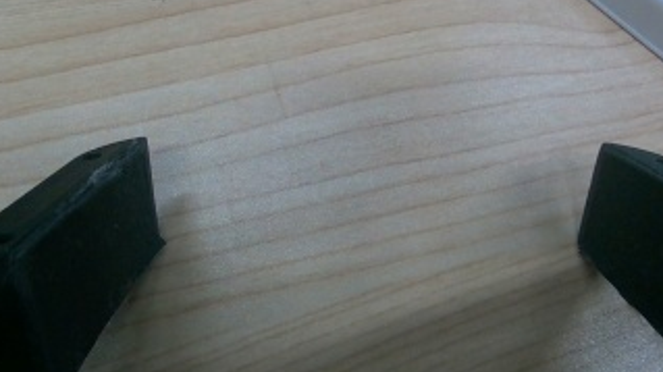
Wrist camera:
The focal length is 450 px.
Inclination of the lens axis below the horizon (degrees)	70
